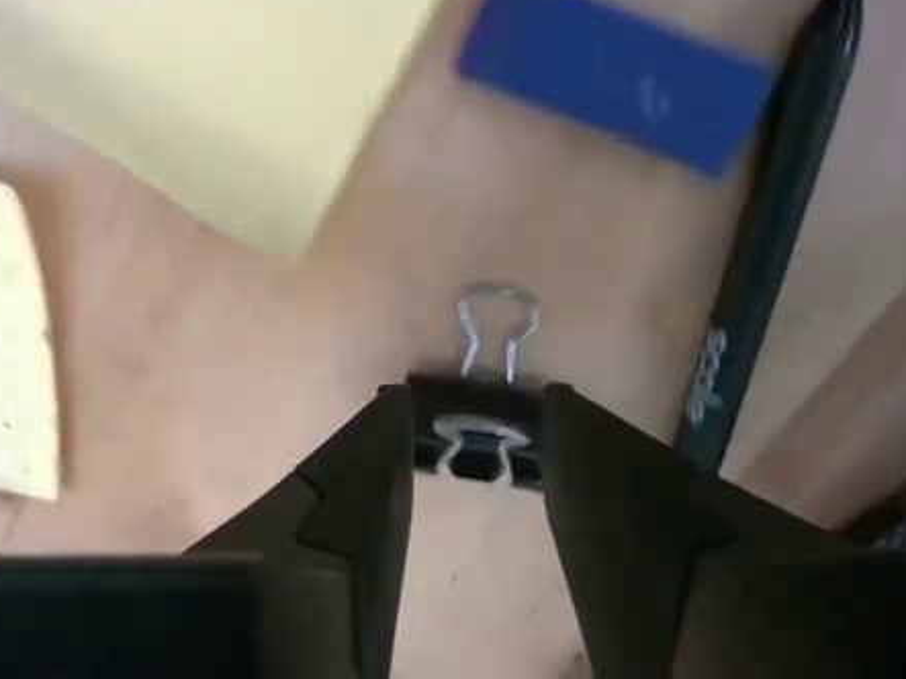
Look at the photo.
Question: Suppose a bug flipped the camera feed horizontally. Would the small black binder clip at pixel column 481, row 440 then show up to the right or left of the dark pen at pixel column 767, row 279?
Answer: right

Question: For a person facing the camera, which one is on their left, the small black binder clip at pixel column 481, row 440 or the dark pen at pixel column 767, row 279?
Answer: the dark pen

